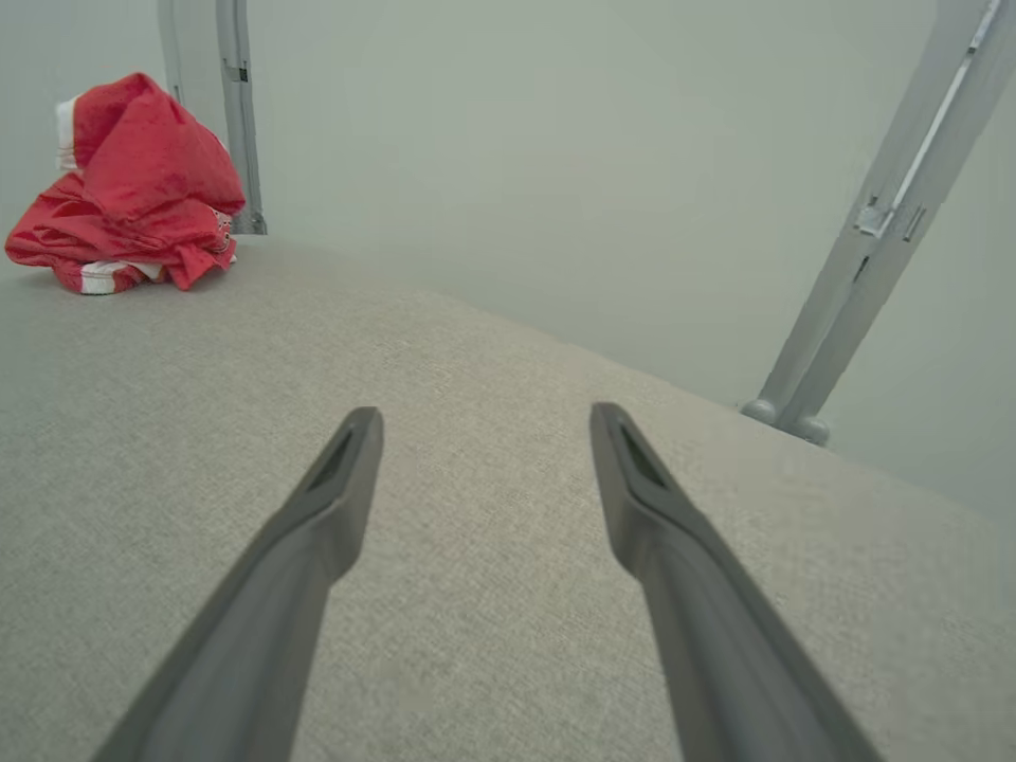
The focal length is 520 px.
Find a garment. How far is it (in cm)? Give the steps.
Pixel: (128, 191)
Edges: (103, 294), (177, 101)
Size in the image = √((177 - 103)² + (294 - 101)²) = 207 px
Actual size ≈ 16.5 cm
Distance = focal length × actual size / size in the image = 520 × 16.5 / 207 = 41.4 cm
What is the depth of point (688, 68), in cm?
58.1
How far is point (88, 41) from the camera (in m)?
0.72
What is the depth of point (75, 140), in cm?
37.9
